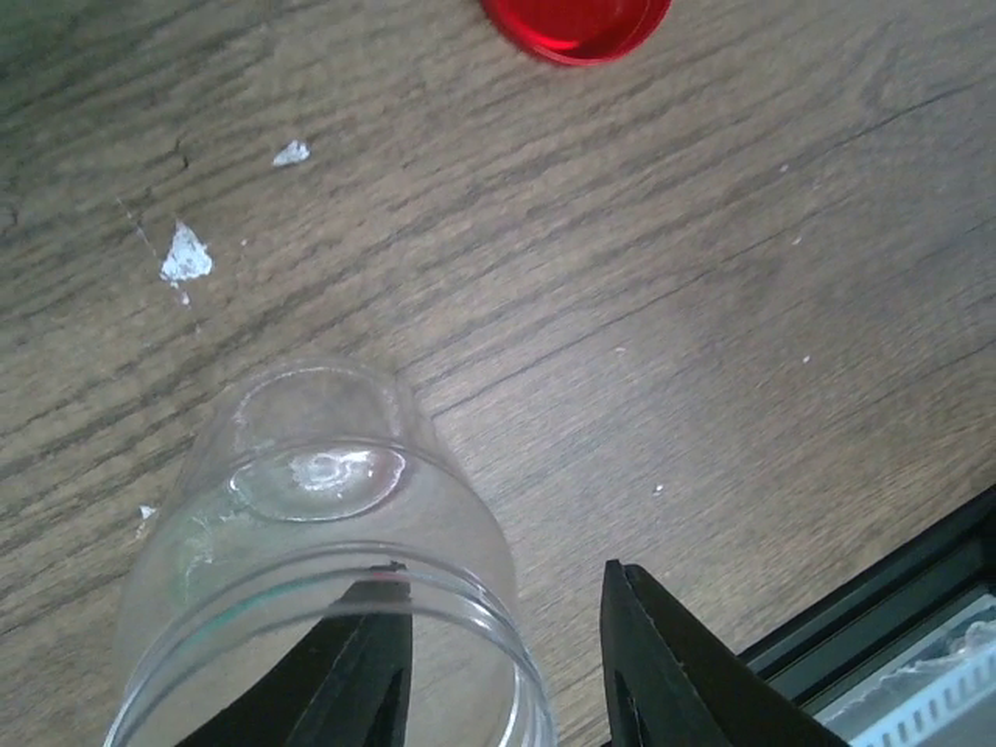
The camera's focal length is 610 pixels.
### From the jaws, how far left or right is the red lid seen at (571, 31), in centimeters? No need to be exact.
Something like 2 centimeters right.

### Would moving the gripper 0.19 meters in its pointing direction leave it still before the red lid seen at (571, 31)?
no

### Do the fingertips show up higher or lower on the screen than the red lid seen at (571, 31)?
The fingertips are lower in the shot.

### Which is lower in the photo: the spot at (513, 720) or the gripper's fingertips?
In the photo, the spot at (513, 720) appears lower than the gripper's fingertips.

